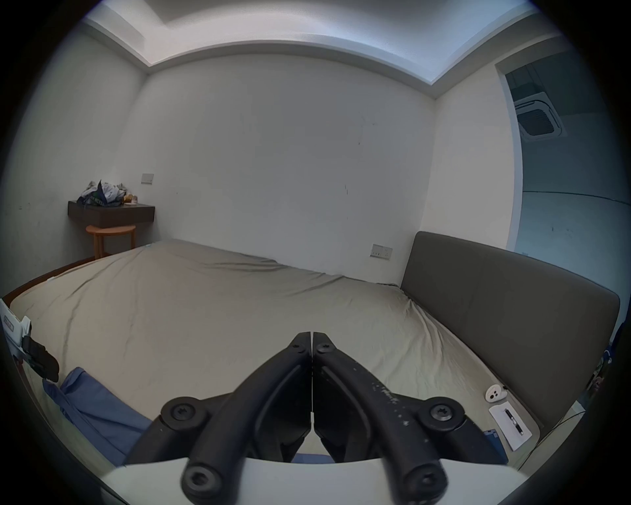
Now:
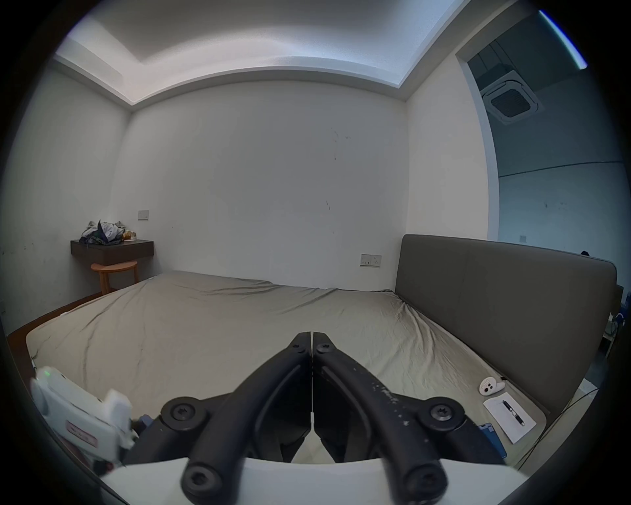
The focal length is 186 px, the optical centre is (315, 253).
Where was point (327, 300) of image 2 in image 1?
[335, 287]
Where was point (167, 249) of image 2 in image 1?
[168, 215]
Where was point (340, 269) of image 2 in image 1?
[349, 257]
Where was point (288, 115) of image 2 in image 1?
[315, 92]
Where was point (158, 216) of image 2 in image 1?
[162, 181]
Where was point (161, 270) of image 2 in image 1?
[160, 237]
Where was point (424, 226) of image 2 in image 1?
[440, 225]
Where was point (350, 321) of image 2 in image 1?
[359, 311]
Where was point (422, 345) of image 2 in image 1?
[431, 345]
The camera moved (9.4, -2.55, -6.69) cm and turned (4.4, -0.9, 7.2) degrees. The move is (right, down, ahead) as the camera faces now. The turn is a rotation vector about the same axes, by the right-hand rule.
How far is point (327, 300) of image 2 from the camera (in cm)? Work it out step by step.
Same point in image 1: (335, 287)
Lens distortion: small
With the camera's turn undone = (335, 287) rotated by (-4.4, 0.9, -7.2) degrees = (343, 299)
Disparity in x = 343 - 327 = 16 px
Pixels from centre = 343 - 315 = 28 px
Depth = (focal length * move right - pixels from centre * move ahead) / disparity = (186 * 9.4 - 28 * (-6.69)) / 16 = (1748.4 - (-187.32)) / 16 = 1935.72 / 16 = 121.0 cm
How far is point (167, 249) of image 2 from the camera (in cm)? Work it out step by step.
Same point in image 1: (168, 215)
Lens distortion: too large to triangulate
Depth by eye: about 137.5 cm
